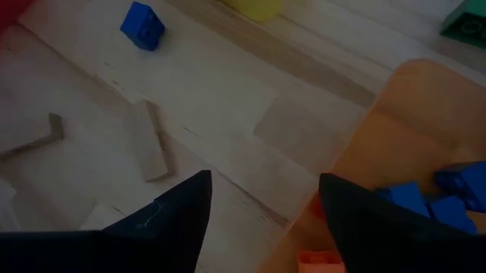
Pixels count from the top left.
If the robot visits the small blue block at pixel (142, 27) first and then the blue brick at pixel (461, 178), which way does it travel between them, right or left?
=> right
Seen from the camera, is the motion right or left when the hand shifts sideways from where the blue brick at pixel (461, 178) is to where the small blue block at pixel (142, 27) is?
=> left
